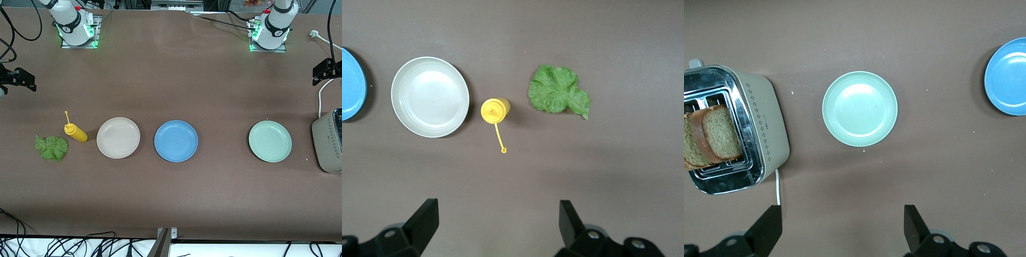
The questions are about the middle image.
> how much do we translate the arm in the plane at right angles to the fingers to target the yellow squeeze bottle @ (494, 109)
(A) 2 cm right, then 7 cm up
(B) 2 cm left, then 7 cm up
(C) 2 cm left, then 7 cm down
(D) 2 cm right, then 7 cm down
(B)
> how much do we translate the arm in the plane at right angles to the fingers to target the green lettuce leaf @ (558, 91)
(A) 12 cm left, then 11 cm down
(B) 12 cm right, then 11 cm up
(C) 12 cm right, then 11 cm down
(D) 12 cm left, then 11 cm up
(B)
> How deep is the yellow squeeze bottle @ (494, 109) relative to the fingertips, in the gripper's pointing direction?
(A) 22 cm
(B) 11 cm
(A)
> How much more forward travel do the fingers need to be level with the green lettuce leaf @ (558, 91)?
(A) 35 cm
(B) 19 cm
(A)
